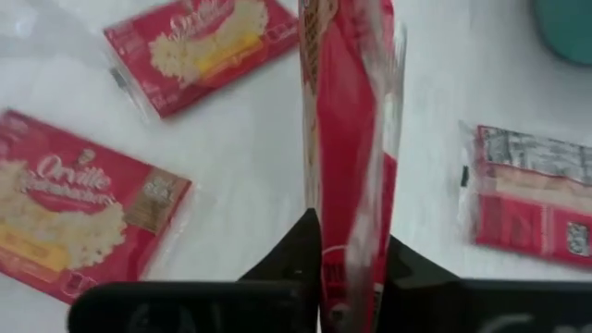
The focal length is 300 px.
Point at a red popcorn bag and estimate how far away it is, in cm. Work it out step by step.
Location: (89, 202)
Opposite edges: (40, 290), (97, 144)
Apparent size = sqrt((97 - 40)^2 + (290 - 144)^2) = 157 px
Actual size ≈ 10.3 cm
Distance from the camera = focal length * actual size / apparent size = 300 * 10.3 / 157 = 19.7 cm
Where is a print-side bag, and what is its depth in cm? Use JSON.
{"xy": [527, 179], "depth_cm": 23.0}
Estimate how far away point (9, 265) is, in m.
0.192
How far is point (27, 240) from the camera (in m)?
0.197
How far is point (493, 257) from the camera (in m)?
0.221
